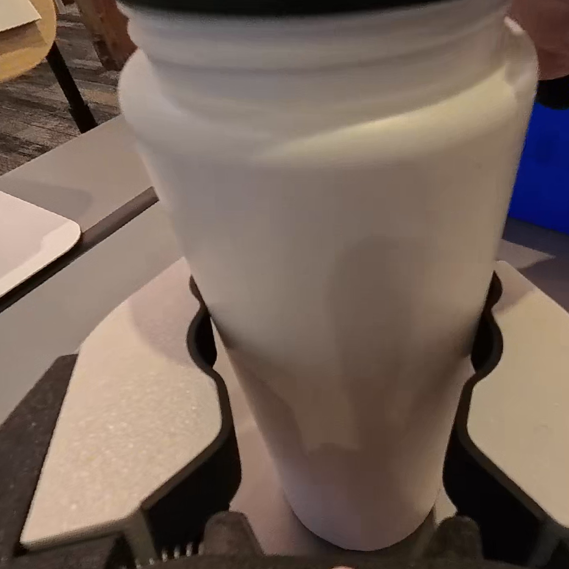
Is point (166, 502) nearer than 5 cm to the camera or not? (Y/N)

N.

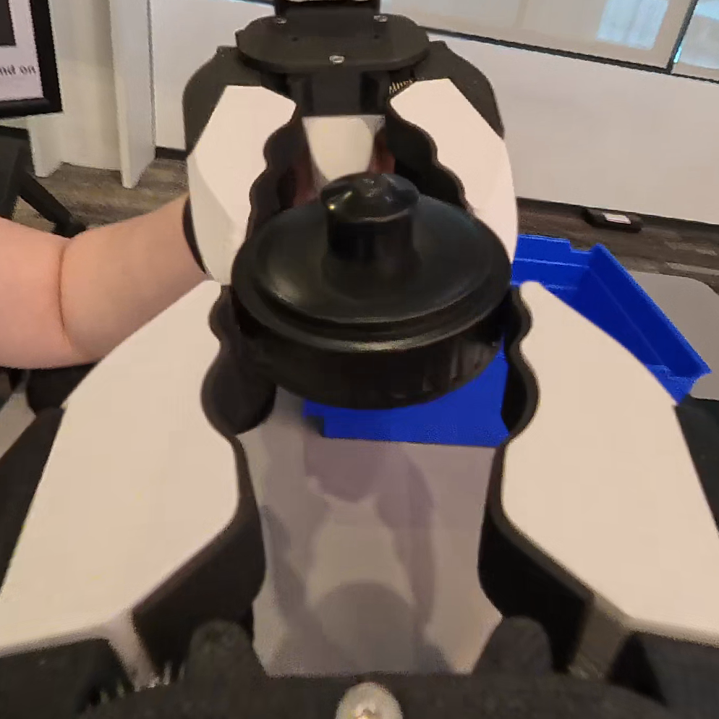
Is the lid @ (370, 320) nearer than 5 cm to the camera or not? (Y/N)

N.

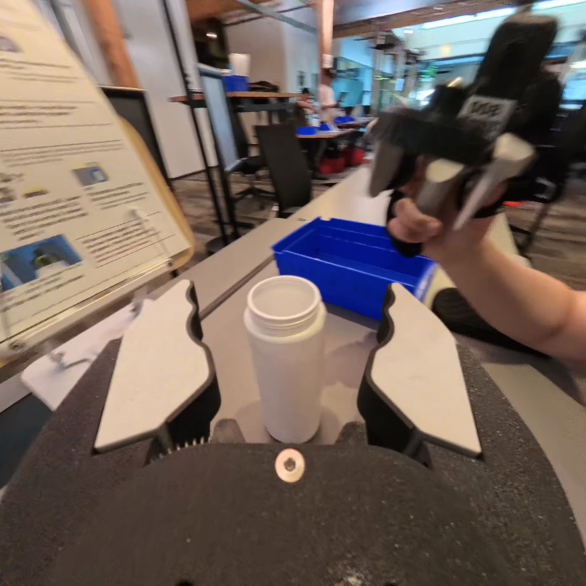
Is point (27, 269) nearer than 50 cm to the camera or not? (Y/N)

Y.

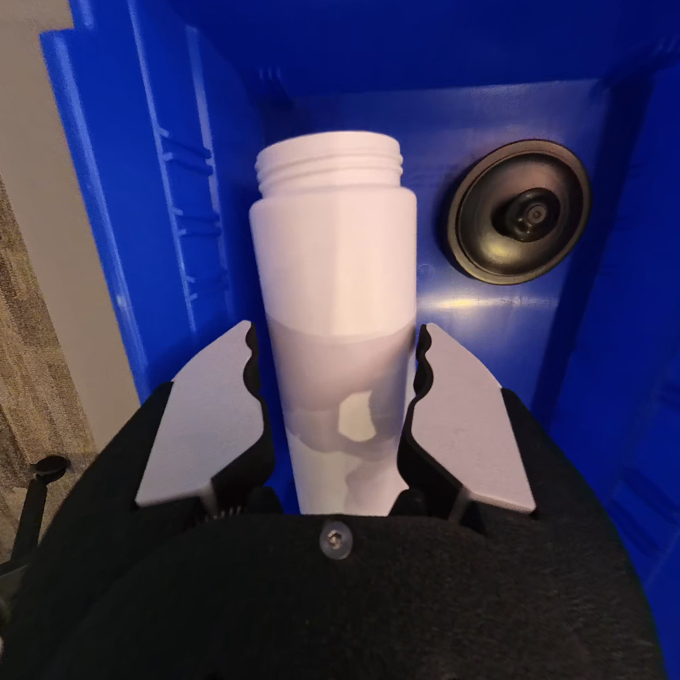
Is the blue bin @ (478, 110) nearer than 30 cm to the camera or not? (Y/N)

Y.

